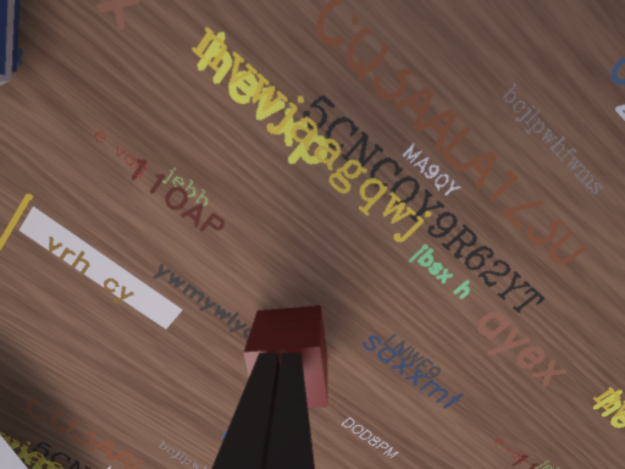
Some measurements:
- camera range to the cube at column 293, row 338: 4.5in.
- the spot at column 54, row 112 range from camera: 4.3in.
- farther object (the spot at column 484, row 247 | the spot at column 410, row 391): The spot at column 410, row 391.
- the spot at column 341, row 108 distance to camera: 4.2in.
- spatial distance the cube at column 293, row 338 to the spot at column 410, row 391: 2.3in.
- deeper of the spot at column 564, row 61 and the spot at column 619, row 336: The spot at column 619, row 336.
